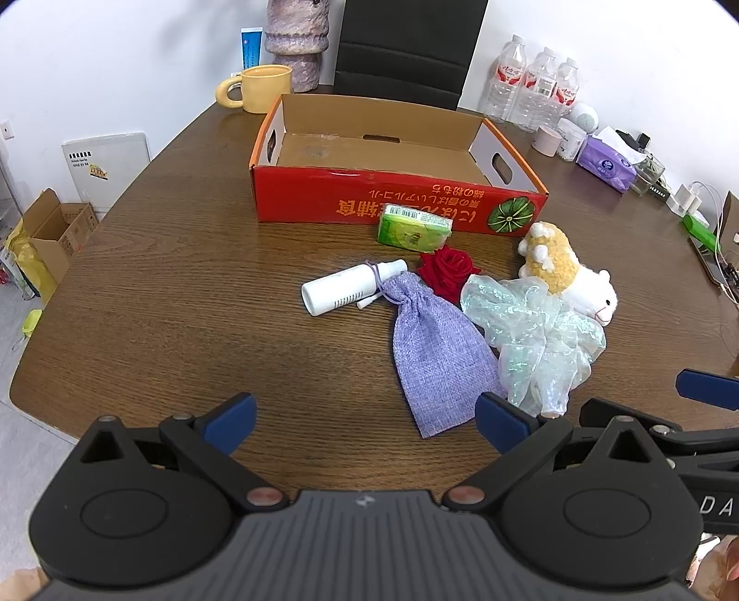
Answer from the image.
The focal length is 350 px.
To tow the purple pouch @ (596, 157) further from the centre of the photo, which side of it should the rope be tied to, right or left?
right
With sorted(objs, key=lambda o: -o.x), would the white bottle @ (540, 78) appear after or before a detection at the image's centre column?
before
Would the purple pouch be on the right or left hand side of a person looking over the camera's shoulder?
right
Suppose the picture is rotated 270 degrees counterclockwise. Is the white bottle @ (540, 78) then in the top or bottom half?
bottom
